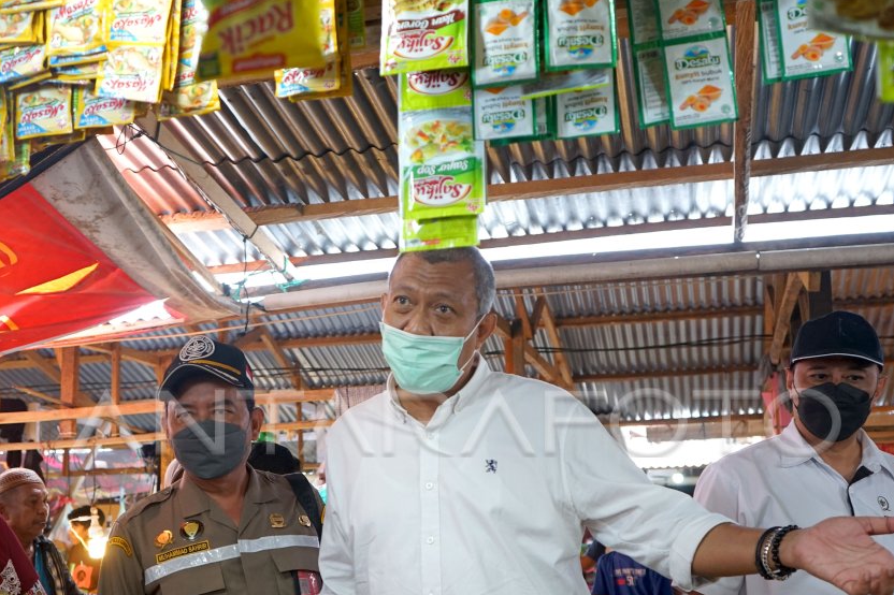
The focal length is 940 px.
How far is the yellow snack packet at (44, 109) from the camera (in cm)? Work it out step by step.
Edges: (15, 112), (73, 112)
Physical size ≈ 17.4 cm
Size in pixels = 73 - 15 = 58 px
Distance from the camera = focal length · physical size / size in pixels = 940 · 17.4 / 58 = 282.0 cm
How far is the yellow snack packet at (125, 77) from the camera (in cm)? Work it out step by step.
Edges: (98, 74), (162, 74)
Physical size ≈ 17.7 cm
Size in pixels = 162 - 98 = 64 px
Distance from the camera = focal length · physical size / size in pixels = 940 · 17.7 / 64 = 260.0 cm
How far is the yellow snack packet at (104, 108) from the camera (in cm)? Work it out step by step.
Edges: (74, 107), (135, 107)
Physical size ≈ 17.6 cm
Size in pixels = 135 - 74 = 61 px
Distance from the camera = focal length · physical size / size in pixels = 940 · 17.6 / 61 = 271.2 cm
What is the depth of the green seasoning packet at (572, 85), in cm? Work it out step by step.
Edges: (521, 88), (612, 74)
Physical size ≈ 24.1 cm
Size in pixels = √((612 - 521)² + (88 - 74)²) = 92 px
Distance from the camera = focal length · physical size / size in pixels = 940 · 24.1 / 92 = 246.2 cm
